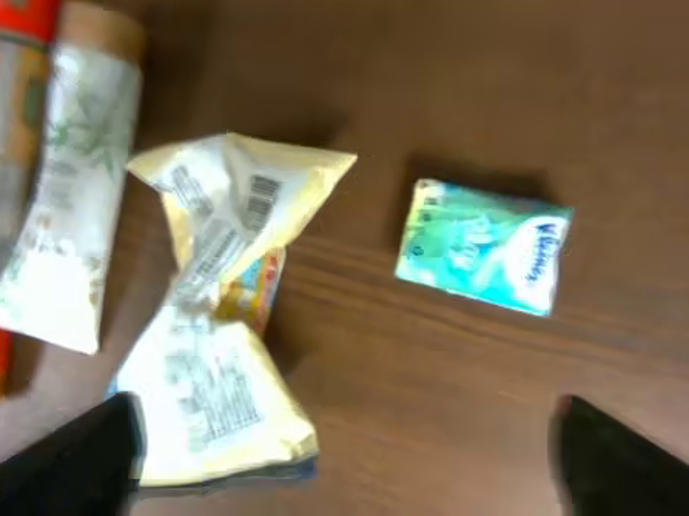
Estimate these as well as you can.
Prompt: Is my end effector aligned on the green tissue pack located at x=484, y=245 inside 3 centimeters? True or false?
Response: false

Prompt: 8 centimeters forward along the gripper axis — would that still leave it short of the green tissue pack located at x=484, y=245? True or false?
Response: true

Prompt: Advance the TCP 6.2 centimeters along its approach direction: would it remain short of the yellow pouch located at x=219, y=331? True or false?
Response: true

Prompt: Tell me if the yellow pouch located at x=219, y=331 is further right than the fingers. True or false?
Response: false

